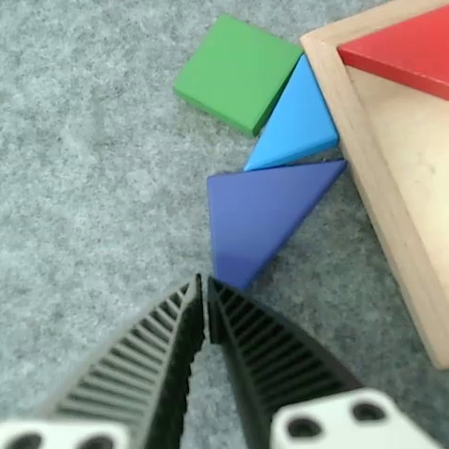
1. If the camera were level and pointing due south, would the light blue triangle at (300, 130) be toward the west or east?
west
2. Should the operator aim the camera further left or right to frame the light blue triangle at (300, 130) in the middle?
right
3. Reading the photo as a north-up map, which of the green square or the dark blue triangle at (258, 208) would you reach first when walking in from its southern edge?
the dark blue triangle
